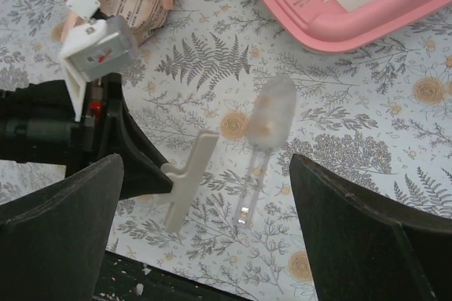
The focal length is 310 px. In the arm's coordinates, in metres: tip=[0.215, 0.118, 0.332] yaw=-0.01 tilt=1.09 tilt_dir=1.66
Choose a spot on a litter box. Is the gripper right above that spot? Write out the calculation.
Litter box: pixel (339, 19)
Where the gripper would land: (250, 180)
Gap right in the image ≈ 0.120 m
Gap up in the image ≈ 0.187 m
Image right, in the arm's axes = (cos(yaw), sin(yaw)) = (cos(-0.01), sin(-0.01)) = (1.000, -0.010)
Image up, in the arm's axes = (-sin(yaw), cos(yaw)) = (0.010, 1.000)
Move = gap right · image right + gap up · image up = 0.120 · (1.000, -0.010) + 0.187 · (0.010, 1.000) = (0.122, 0.186) m
New position = tip + move = (0.215, 0.118) + (0.122, 0.186) = (0.337, 0.304) m
Length of the move = √(0.122² + 0.186²) = 0.222 m
Lined up (within 0.02 m)? 0.222 ≥ 0.02, so no
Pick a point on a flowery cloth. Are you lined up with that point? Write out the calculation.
Flowery cloth: pixel (378, 105)
Where the gripper would land: (250, 180)
Gap right in the image ≈ 0.187 m
Gap up in the image ≈ 0.104 m
Image right, in the arm's axes = (cos(yaw), sin(yaw)) = (cos(-0.01), sin(-0.01)) = (1.000, -0.010)
Image up, in the arm's axes = (-sin(yaw), cos(yaw)) = (0.010, 1.000)
Move = gap right · image right + gap up · image up = 0.187 · (1.000, -0.010) + 0.104 · (0.010, 1.000) = (0.188, 0.102) m
New position = tip + move = (0.215, 0.118) + (0.188, 0.102) = (0.403, 0.220) m
Length of the move = √(0.188² + 0.102²) = 0.214 m
Lined up (within 0.02 m)? 0.214 ≥ 0.02, so no
